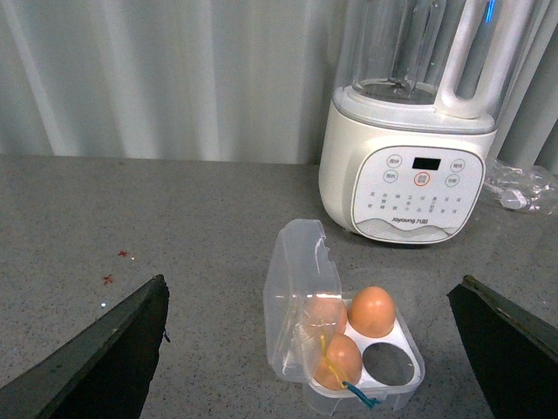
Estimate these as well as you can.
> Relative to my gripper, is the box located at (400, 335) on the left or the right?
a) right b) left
a
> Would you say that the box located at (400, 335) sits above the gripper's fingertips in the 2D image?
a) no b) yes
a
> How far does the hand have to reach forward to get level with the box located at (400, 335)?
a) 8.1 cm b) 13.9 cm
b
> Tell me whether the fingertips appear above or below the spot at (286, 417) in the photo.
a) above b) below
a
